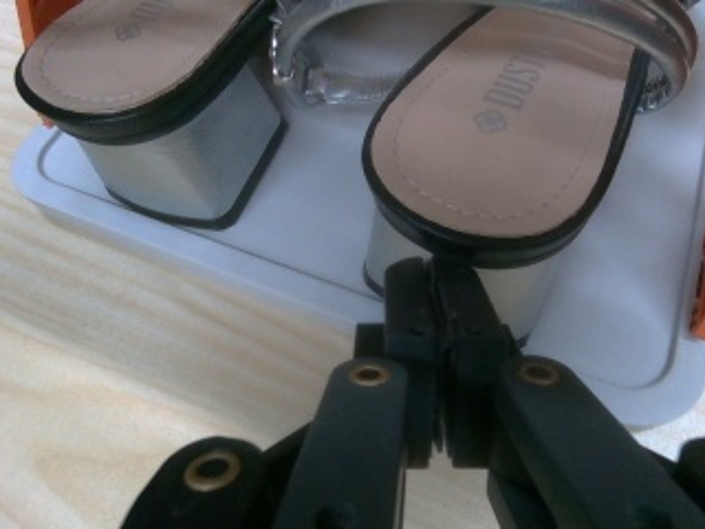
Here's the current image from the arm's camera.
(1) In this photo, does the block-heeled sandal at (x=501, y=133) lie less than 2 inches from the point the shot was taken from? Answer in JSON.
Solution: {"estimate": false}
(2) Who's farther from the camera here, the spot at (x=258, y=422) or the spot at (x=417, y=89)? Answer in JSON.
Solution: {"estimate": "spot at (x=258, y=422)"}
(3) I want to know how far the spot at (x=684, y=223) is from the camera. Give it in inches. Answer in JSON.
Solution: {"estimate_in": 5.6}
